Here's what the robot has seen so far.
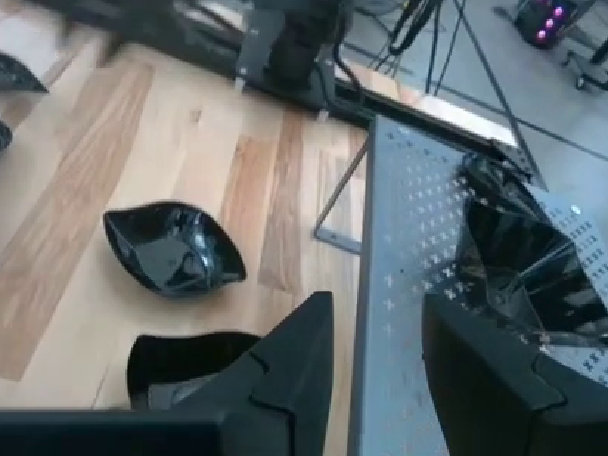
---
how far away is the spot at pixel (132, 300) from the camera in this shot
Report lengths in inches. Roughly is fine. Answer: 14
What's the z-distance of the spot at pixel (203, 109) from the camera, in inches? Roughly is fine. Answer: 21
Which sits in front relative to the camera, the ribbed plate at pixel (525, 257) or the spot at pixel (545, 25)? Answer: ribbed plate at pixel (525, 257)
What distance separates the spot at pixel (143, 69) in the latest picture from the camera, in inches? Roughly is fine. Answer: 21
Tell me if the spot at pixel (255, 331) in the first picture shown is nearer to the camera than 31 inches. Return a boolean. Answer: True
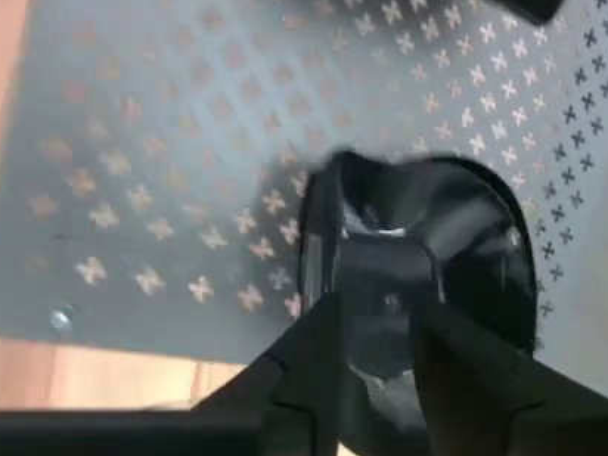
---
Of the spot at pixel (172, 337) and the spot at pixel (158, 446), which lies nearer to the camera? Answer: spot at pixel (158, 446)
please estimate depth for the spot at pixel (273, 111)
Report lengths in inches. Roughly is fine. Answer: 11
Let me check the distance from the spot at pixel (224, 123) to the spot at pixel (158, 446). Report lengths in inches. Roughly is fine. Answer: 10
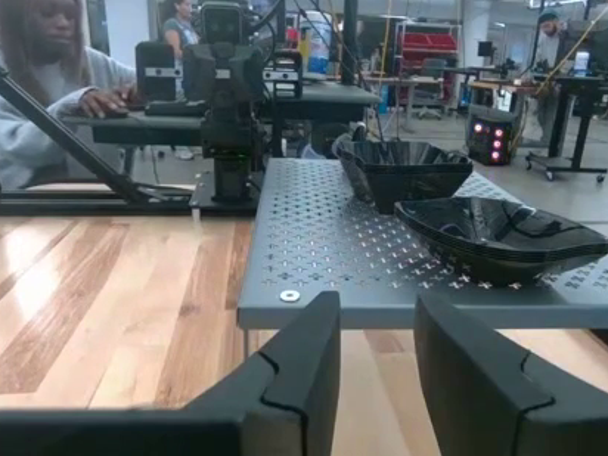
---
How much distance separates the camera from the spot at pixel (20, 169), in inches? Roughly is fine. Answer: 31
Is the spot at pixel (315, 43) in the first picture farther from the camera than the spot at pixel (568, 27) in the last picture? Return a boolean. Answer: False
